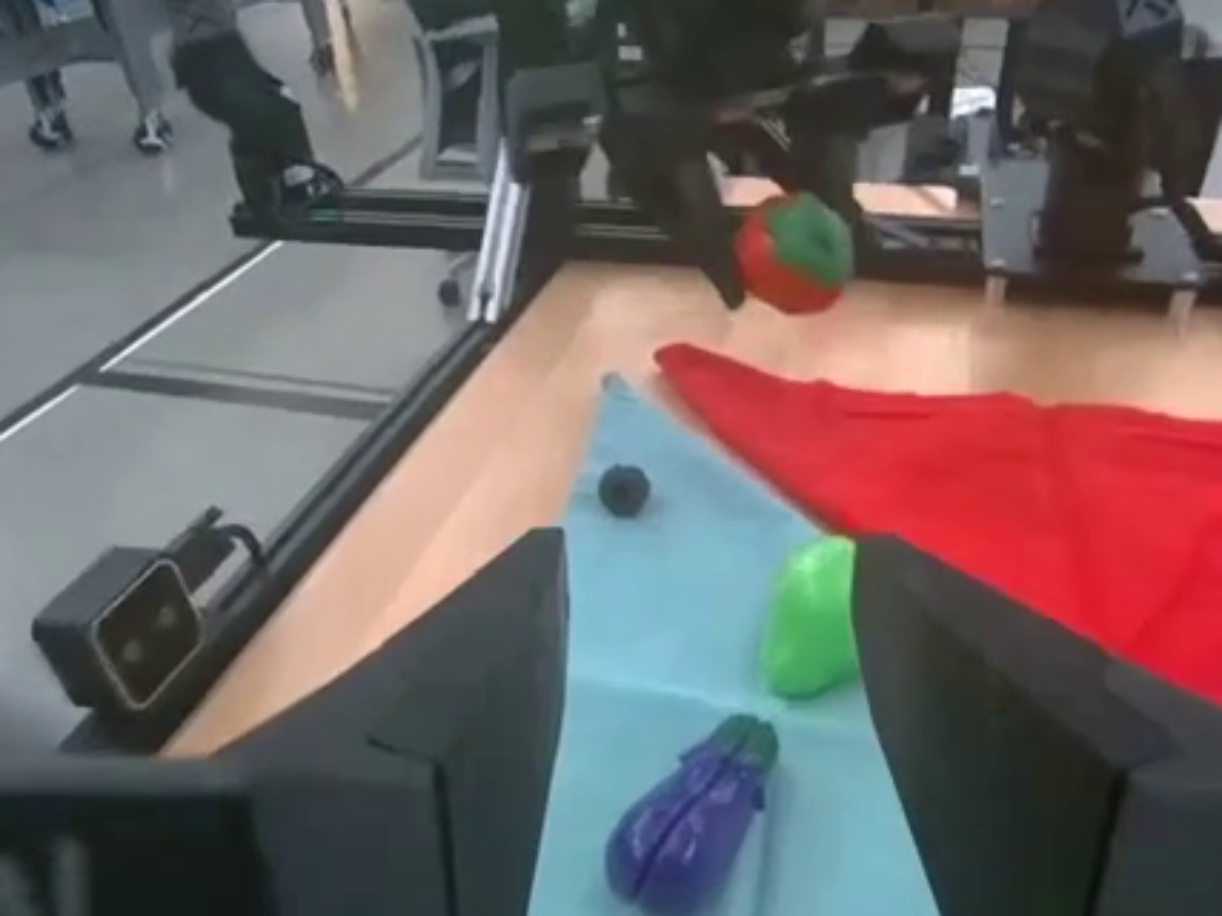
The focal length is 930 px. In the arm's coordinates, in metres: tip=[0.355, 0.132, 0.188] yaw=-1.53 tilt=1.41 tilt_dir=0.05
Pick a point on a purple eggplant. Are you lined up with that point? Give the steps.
Purple eggplant: pixel (671, 848)
Where the gripper would land, going straight down: below the image
Error right in the image ~ -0.006 m
Error up in the image ~ 0.084 m
Image right, in the arm's axes = (cos(yaw), sin(yaw)) = (cos(-1.53), sin(-1.53)) = (0.041, -0.999)
Image up, in the arm's axes = (-sin(yaw), cos(yaw)) = (0.999, 0.041)
Move = error right * image right + error up * image up = -0.006 * (0.041, -0.999) + 0.084 * (0.999, 0.041) = (0.084, 0.009) m
Target = tip + move = (0.355, 0.132) + (0.084, 0.009) = (0.439, 0.141) m
Distance to move = sqrt(0.084**2 + 0.009**2) = 0.084 m
Lined up (within 0.02 m)? 0.084 >= 0.02, so no
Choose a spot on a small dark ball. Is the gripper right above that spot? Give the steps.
Small dark ball: pixel (622, 485)
Where the gripper would land, going straight down: below the image
Error right in the image ~ -0.020 m
Error up in the image ~ 0.279 m
Image right, in the arm's axes = (cos(yaw), sin(yaw)) = (cos(-1.53), sin(-1.53)) = (0.041, -0.999)
Image up, in the arm's axes = (-sin(yaw), cos(yaw)) = (0.999, 0.041)
Move = error right * image right + error up * image up = -0.020 * (0.041, -0.999) + 0.279 * (0.999, 0.041) = (0.278, 0.031) m
Target = tip + move = (0.355, 0.132) + (0.278, 0.031) = (0.633, 0.163) m
Distance to move = sqrt(0.278**2 + 0.031**2) = 0.280 m
Lined up (within 0.02 m)? 0.280 >= 0.02, so no
